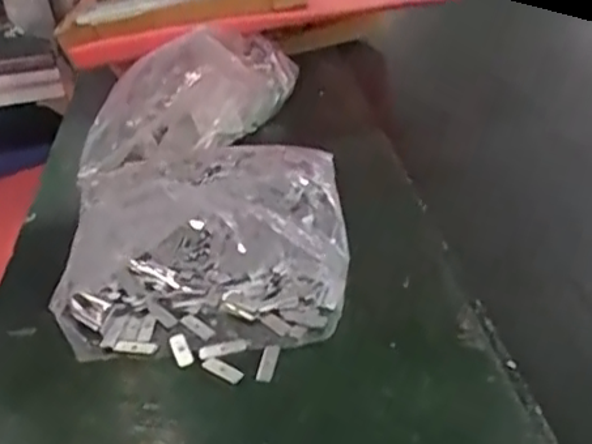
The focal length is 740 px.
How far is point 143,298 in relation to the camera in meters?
0.434

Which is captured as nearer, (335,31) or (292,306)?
(292,306)

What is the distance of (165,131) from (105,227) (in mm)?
150

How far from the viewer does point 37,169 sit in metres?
0.855

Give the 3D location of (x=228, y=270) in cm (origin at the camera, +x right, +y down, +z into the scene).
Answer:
(-4.0, 2.9, 44.2)

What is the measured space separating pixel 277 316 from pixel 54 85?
0.583 meters

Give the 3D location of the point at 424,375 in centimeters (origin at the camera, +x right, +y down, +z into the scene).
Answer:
(6.3, 7.6, 36.3)

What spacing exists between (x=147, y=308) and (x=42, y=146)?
0.523 metres

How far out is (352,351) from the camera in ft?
1.264

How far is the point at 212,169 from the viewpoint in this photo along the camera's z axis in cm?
50.2

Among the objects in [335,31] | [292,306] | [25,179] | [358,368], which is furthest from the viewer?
[25,179]

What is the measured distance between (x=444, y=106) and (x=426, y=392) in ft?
0.608

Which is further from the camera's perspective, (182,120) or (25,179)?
(25,179)

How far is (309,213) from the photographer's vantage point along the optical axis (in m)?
0.466

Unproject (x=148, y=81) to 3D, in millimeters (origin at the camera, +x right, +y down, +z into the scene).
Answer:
(-114, -109, 579)

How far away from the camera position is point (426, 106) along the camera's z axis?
486 mm

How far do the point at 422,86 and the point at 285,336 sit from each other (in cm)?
18.9

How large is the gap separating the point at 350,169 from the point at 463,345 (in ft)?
1.021

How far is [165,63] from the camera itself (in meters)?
0.563

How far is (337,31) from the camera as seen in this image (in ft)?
2.442

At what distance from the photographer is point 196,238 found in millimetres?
463

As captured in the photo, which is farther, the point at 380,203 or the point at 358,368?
the point at 380,203

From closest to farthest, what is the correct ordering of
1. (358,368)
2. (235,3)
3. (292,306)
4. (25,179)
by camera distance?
(358,368)
(292,306)
(235,3)
(25,179)
